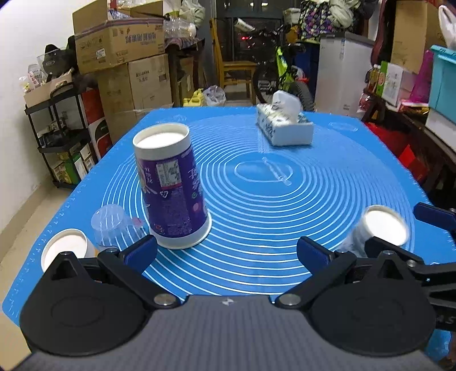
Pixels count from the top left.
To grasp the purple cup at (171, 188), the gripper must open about 5.9 centimeters.
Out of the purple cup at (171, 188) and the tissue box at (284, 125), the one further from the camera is the tissue box.
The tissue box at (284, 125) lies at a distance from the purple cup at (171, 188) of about 28.3 centimeters.
